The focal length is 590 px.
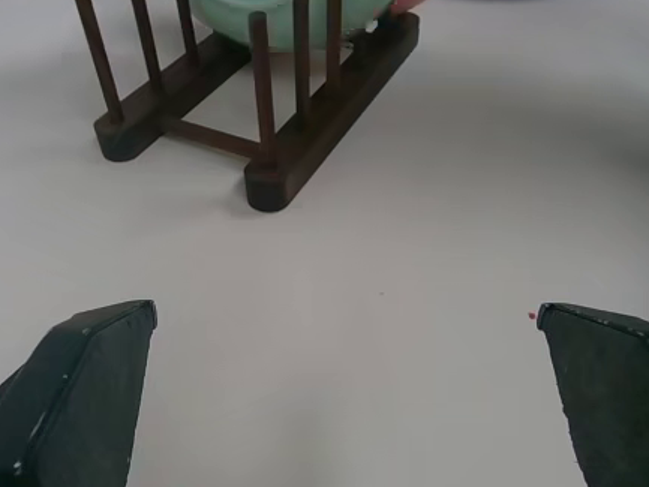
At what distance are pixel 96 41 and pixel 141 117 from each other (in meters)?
0.05

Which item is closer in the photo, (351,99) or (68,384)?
(68,384)

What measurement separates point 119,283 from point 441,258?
0.14 meters

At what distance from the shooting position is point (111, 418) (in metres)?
0.08

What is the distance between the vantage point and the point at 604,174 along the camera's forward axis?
0.30 m

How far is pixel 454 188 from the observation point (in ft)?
0.97

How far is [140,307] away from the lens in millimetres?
96

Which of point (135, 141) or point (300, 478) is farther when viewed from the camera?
point (135, 141)

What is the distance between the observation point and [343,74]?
1.115ft

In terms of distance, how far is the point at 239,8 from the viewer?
33.1 centimetres

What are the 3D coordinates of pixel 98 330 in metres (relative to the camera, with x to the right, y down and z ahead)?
(-0.031, 0.012, 0.078)

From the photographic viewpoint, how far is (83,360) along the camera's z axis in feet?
0.23

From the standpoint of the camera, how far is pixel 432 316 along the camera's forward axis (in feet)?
0.78

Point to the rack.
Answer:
(257,134)

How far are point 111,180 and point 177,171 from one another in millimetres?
33

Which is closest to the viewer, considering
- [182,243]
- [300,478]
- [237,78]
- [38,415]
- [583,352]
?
[38,415]

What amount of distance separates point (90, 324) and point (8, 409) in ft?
0.06

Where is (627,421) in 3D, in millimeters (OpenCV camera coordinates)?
(40, 24, 79)
